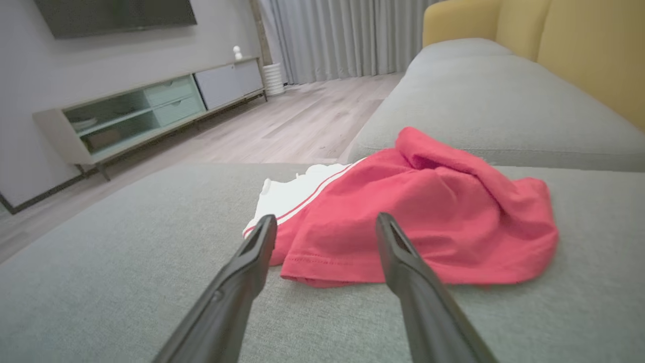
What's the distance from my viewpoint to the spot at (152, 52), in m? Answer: Around 2.045 meters
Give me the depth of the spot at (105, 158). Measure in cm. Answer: Around 155.9 centimeters
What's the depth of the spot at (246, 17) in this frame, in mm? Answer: Around 2897 millimeters
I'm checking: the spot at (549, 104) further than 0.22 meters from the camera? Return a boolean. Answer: True
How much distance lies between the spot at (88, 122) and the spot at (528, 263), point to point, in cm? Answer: Around 226.2 centimeters
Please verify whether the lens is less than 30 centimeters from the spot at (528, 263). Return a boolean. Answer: True
